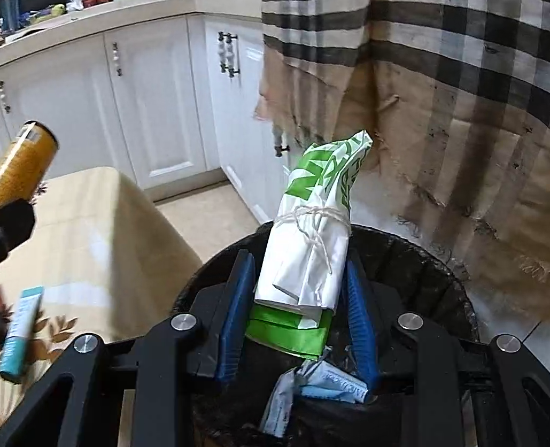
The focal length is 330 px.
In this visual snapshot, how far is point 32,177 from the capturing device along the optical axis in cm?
11.8

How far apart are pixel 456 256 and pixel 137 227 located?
1.056 feet

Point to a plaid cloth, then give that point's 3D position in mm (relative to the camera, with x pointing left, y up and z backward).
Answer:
[485,21], at (-140, 131, -156)

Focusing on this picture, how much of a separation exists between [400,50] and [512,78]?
11.4 cm

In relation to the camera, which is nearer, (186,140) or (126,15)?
(126,15)

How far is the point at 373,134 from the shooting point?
34.6 cm

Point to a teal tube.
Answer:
[23,328]

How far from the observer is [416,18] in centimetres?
21.3

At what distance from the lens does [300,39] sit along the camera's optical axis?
1.244 ft

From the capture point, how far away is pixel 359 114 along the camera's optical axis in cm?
33.4

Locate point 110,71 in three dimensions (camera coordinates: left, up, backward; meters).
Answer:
(0.566, 0.488, -0.927)

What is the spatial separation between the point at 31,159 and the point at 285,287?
122mm

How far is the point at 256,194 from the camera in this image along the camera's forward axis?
1.000 meters

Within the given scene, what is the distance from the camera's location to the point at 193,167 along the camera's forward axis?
1309 mm

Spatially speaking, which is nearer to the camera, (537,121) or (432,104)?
(537,121)

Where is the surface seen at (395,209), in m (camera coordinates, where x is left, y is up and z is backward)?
(-0.126, 0.013, -0.331)

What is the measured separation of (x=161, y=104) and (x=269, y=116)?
69.5cm

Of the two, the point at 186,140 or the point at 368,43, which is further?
the point at 186,140

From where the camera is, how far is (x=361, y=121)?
1.110ft
